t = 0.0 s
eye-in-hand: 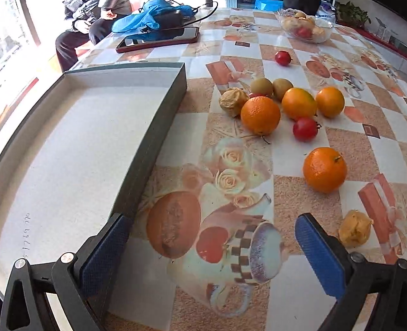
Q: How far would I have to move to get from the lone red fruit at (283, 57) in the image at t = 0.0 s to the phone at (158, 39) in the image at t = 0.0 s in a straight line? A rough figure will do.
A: Measured point to point, the lone red fruit at (283, 57) in the image at t = 0.0 s and the phone at (158, 39) in the image at t = 0.0 s are 21 centimetres apart.
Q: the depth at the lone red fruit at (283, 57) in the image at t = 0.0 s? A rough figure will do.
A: The lone red fruit at (283, 57) in the image at t = 0.0 s lies at roughly 24 centimetres from the camera.
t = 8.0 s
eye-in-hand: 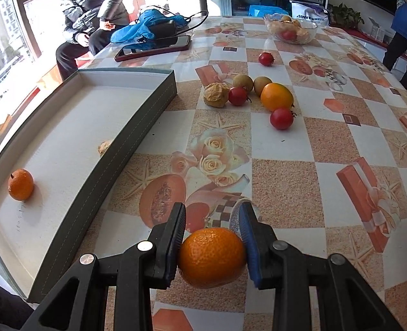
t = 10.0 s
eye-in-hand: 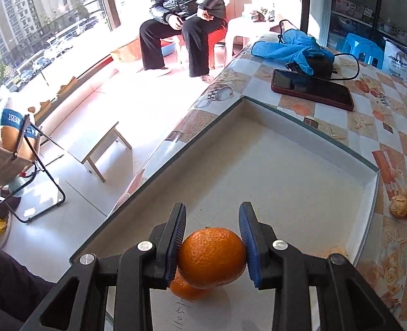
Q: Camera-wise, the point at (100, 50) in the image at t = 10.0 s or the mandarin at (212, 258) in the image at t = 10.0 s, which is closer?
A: The point at (100, 50) in the image at t = 10.0 s and the mandarin at (212, 258) in the image at t = 10.0 s differ in depth, and the closer of them is the mandarin at (212, 258) in the image at t = 10.0 s.
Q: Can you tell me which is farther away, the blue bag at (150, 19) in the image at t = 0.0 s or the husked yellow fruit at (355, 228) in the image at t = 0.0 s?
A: Of the blue bag at (150, 19) in the image at t = 0.0 s and the husked yellow fruit at (355, 228) in the image at t = 0.0 s, the more distant from the viewpoint is the blue bag.
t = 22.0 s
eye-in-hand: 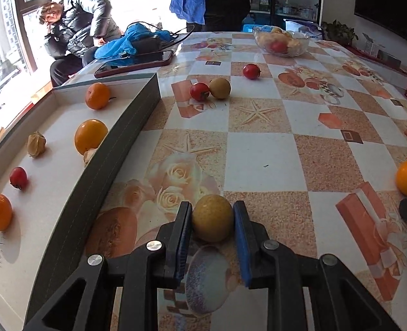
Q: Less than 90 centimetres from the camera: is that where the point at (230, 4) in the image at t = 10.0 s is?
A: no
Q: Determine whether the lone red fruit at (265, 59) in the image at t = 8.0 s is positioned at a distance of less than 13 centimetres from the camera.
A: no
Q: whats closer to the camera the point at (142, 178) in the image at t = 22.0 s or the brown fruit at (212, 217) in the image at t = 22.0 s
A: In the comparison between the point at (142, 178) in the image at t = 22.0 s and the brown fruit at (212, 217) in the image at t = 22.0 s, the closer to the camera is the brown fruit at (212, 217) in the image at t = 22.0 s.
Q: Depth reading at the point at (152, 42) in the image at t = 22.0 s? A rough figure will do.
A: The camera is separated from the point at (152, 42) in the image at t = 22.0 s by 36 centimetres.
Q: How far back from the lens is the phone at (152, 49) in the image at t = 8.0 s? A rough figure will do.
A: The estimated depth of the phone at (152, 49) in the image at t = 8.0 s from the camera is 34 centimetres.
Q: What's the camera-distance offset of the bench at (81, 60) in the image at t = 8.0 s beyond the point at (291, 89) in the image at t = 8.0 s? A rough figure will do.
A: Relative to the point at (291, 89) in the image at t = 8.0 s, the bench at (81, 60) in the image at t = 8.0 s is further back by 106 centimetres.
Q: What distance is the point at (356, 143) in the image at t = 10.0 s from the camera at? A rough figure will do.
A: Along the camera's viewing axis, the point at (356, 143) in the image at t = 10.0 s is 23 centimetres out.
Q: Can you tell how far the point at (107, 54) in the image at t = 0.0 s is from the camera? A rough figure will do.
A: The point at (107, 54) in the image at t = 0.0 s lies at roughly 28 centimetres from the camera.
